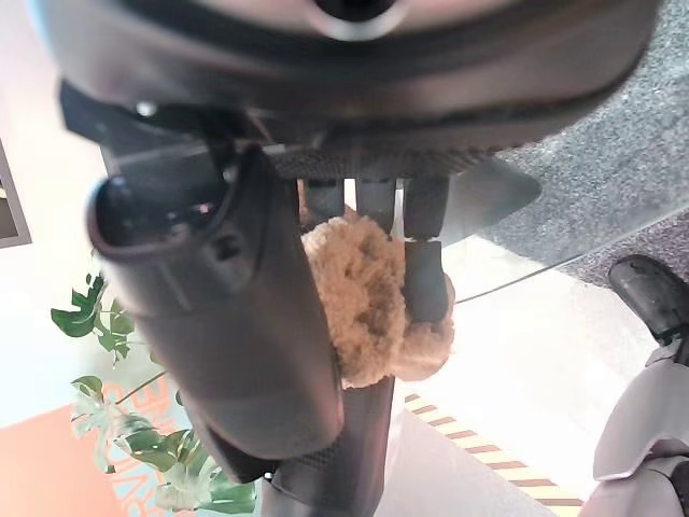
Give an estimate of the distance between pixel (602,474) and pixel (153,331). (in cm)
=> Around 38.6 centimeters
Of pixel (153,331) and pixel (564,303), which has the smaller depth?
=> Pixel (153,331)
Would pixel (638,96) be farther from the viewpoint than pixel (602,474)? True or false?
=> True
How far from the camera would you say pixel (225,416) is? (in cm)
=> Around 8.2 centimeters
